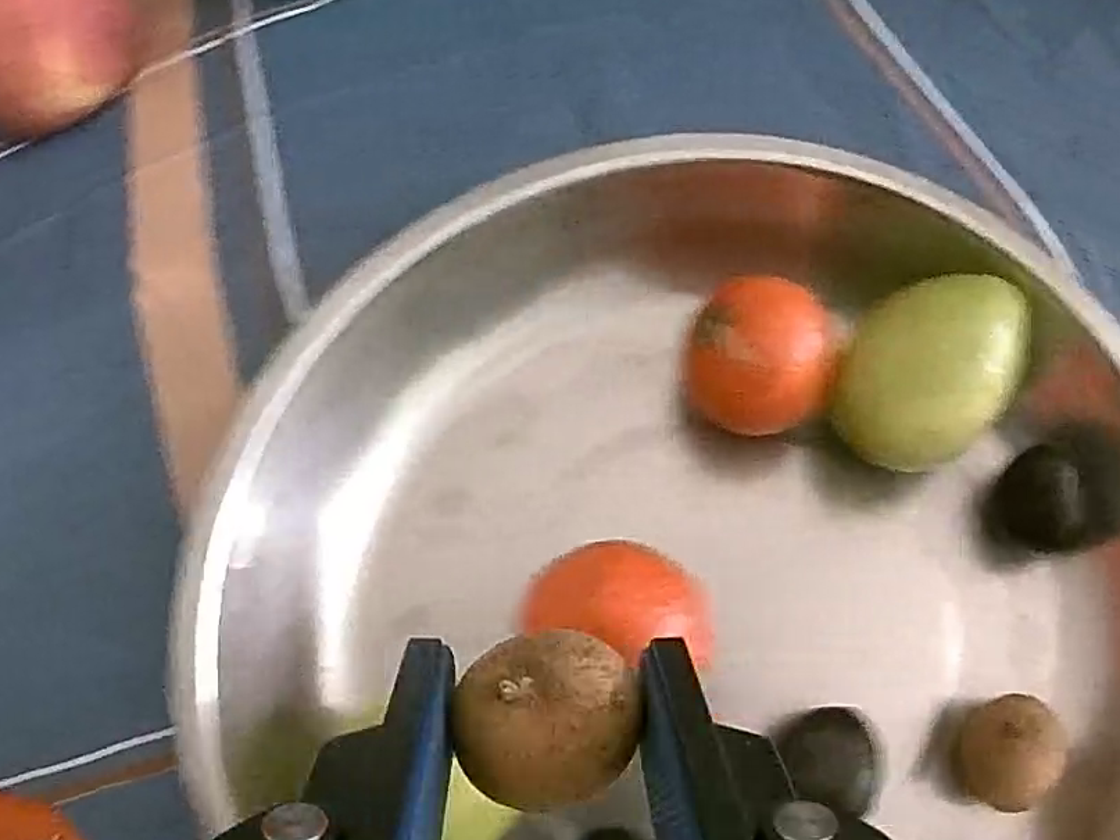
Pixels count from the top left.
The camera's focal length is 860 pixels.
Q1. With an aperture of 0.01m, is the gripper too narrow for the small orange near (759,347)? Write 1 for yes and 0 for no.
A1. 1

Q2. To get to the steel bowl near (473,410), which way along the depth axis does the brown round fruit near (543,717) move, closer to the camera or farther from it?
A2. farther

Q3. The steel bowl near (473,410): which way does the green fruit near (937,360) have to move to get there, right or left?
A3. left

